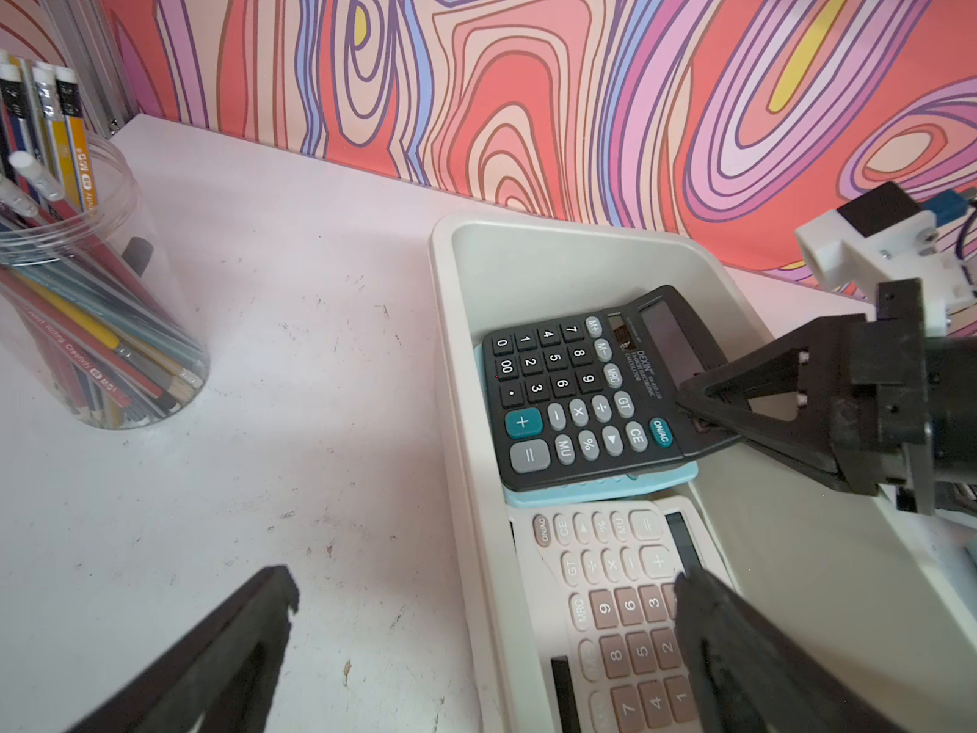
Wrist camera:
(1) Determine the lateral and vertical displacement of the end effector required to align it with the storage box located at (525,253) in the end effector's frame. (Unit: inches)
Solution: right: 1.2 in and up: 0.9 in
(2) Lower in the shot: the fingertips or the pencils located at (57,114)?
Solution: the fingertips
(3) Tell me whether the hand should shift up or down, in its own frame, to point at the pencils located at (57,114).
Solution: up
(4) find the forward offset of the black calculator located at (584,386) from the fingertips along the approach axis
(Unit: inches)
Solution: 6.6 in
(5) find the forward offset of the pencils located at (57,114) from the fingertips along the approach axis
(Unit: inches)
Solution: 6.0 in
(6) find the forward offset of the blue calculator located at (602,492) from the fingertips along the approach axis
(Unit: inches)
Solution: 5.0 in
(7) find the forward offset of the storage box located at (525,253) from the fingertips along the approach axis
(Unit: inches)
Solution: 8.3 in
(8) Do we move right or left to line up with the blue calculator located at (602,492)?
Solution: right
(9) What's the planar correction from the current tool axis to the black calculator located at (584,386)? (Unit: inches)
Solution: right: 2.7 in and down: 1.9 in
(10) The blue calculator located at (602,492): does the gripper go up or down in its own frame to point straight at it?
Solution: down
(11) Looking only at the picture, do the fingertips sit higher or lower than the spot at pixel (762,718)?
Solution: higher
